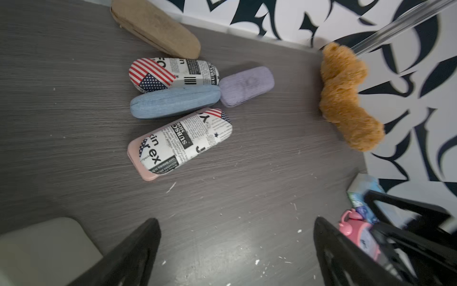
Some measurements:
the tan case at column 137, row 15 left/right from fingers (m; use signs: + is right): -0.168
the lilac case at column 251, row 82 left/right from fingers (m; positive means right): 0.043
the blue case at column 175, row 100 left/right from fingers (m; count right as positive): -0.095
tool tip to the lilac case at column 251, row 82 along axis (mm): 321
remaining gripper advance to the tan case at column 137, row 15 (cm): 27.8
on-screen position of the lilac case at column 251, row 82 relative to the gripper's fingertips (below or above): above
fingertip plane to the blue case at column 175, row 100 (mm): 199
